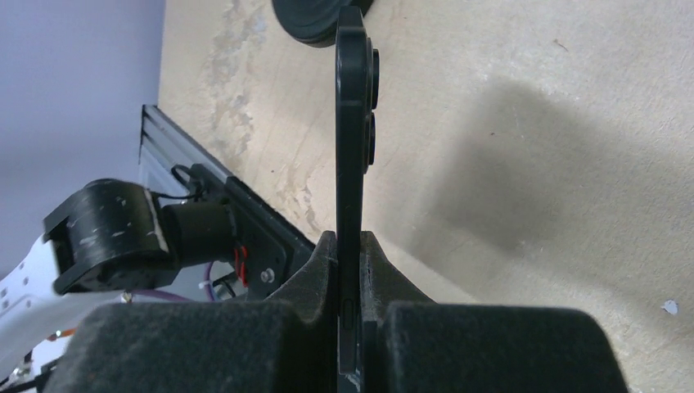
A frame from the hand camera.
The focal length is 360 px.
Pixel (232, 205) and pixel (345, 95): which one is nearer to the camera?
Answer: Pixel (345, 95).
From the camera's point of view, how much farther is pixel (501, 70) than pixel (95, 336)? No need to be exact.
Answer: 152 millimeters.
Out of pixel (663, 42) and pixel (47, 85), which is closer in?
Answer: Pixel (663, 42).
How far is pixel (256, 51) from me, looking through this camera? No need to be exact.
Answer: 331 millimeters.
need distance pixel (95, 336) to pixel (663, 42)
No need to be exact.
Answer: 198 millimeters.
